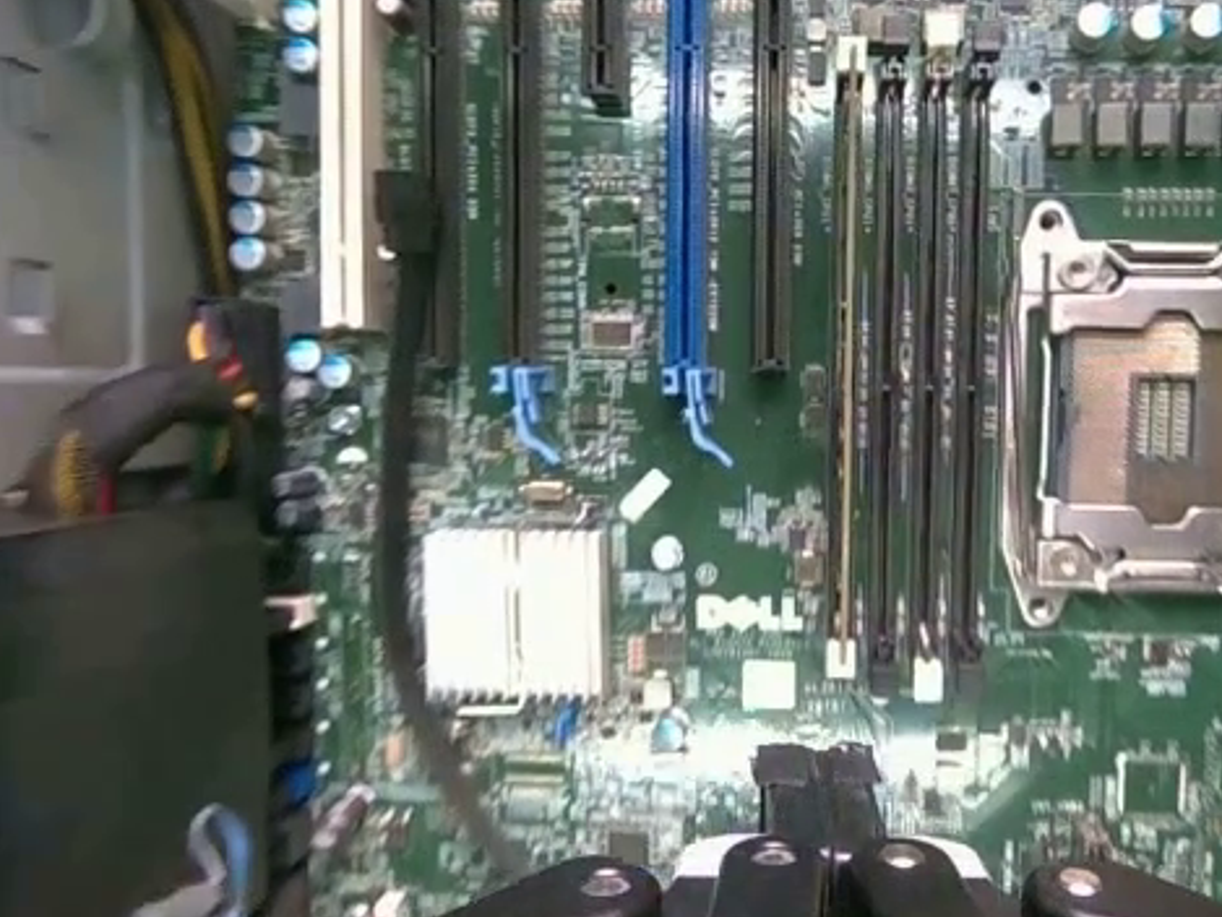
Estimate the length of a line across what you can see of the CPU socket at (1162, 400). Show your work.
Physical size ≈ 8.4 cm
Opposite edges: (1160, 591), (1164, 242)
Apparent size = √((1164 − 1160)² + (591 − 242)²) = 349 px
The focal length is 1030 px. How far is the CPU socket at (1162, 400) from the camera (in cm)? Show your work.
Depth = focal length × physical size / apparent size = 1030 × 8.4 / 349 = 24.8 cm
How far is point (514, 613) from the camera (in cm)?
25.2
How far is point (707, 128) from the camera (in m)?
0.251
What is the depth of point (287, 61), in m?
0.249
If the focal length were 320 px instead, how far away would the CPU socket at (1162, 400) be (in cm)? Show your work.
Depth = focal length × physical size / apparent size = 320 × 8.4 / 349 = 7.7 cm
